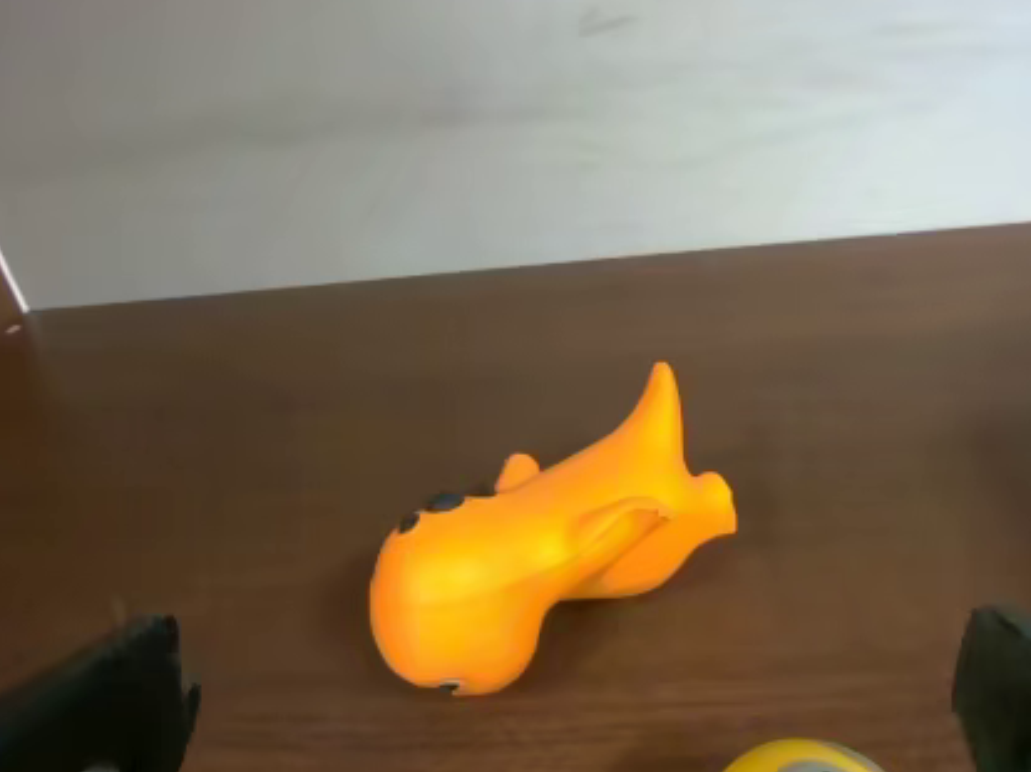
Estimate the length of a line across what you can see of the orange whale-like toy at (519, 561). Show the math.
Physical size ≈ 12.9 cm
Edge pixels: (378, 647), (684, 462)
Size in pixels = √((684 - 378)² + (647 - 462)²) = 358 px
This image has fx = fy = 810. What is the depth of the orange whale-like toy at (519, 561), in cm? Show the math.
Depth = focal length × physical size / size in pixels = 810 × 12.9 / 358 = 29.2 cm
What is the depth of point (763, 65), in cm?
55.1
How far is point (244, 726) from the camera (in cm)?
29.6
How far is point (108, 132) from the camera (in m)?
0.614
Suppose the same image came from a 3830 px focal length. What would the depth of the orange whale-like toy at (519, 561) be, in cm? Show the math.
Depth = focal length × physical size / size in pixels = 3830 × 12.9 / 358 = 138.0 cm
